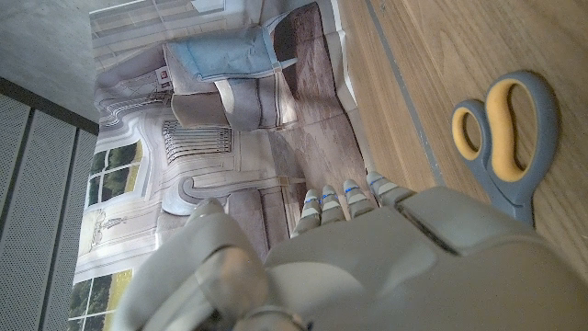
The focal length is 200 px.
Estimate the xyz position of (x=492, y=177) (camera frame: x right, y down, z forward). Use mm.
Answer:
(156, 2, 161)

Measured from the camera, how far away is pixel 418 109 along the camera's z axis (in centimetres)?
27.6

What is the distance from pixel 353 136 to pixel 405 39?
312mm

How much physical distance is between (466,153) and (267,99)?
1.790 feet

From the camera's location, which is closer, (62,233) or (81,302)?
(81,302)

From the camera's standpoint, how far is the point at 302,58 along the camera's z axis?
0.608 m

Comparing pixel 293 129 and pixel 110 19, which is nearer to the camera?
pixel 293 129

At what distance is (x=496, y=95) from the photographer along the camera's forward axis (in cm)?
14.6

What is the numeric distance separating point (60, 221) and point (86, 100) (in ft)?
2.028

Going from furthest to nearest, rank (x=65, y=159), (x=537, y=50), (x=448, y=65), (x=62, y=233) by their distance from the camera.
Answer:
1. (x=65, y=159)
2. (x=62, y=233)
3. (x=448, y=65)
4. (x=537, y=50)

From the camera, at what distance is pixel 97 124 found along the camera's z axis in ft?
4.331

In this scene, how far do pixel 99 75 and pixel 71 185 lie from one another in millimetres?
760

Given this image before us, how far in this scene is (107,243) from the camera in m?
0.521

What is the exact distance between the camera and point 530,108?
5.33 inches

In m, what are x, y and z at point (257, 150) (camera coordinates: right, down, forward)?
(-0.103, -0.064, 0.562)

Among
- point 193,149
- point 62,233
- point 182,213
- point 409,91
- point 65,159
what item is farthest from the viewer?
point 65,159

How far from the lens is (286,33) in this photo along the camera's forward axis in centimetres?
60.6

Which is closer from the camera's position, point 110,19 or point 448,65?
point 448,65

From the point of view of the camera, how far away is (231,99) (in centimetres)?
66.1

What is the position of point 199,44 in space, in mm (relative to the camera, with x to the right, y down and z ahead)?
(-305, -386, 653)

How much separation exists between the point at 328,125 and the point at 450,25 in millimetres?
416

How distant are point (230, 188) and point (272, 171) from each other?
111 millimetres

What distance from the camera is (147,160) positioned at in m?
0.600
